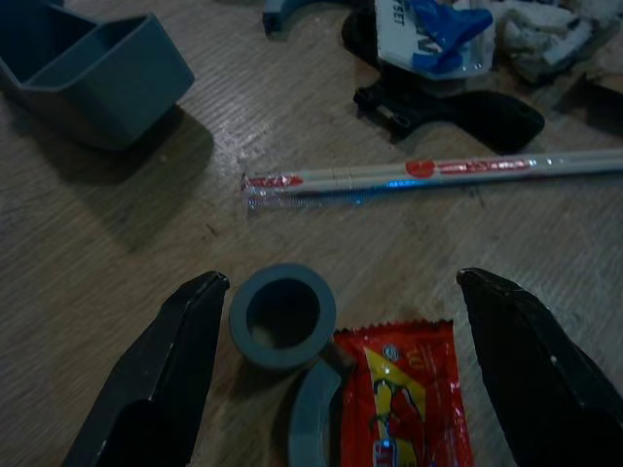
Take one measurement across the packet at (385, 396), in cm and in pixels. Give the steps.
Actual size ≈ 3.4 cm
Opposite edges: (343, 399), (460, 393)
Size in the image = √((460 - 343)² + (399 - 393)²) = 117 px
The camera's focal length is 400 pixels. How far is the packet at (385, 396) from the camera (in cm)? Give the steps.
Depth = focal length × actual size / size in the image = 400 × 3.4 / 117 = 11.6 cm
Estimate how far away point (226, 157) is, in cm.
17.4
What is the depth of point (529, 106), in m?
0.168
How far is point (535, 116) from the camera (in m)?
0.165
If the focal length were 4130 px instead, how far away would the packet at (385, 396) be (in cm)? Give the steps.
Depth = focal length × actual size / size in the image = 4130 × 3.4 / 117 = 120.0 cm
